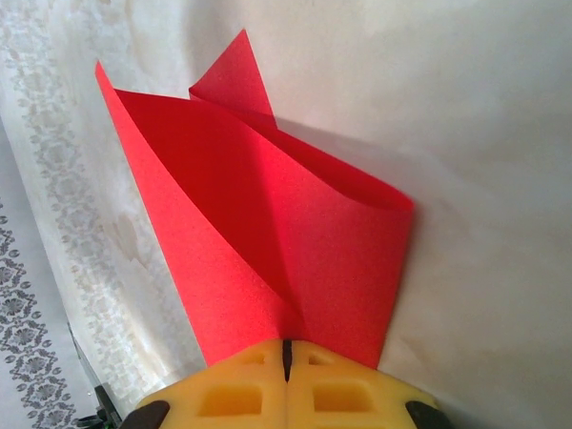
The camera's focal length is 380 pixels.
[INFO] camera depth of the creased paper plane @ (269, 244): 3.2in
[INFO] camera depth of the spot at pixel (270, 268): 3.2in
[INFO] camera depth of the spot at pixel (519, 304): 1.9in
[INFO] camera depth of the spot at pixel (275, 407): 2.4in
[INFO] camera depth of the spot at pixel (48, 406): 27.0in
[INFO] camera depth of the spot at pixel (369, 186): 2.4in
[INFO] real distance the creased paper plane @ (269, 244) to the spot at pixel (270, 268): 0.2in
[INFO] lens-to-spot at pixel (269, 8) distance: 2.7in
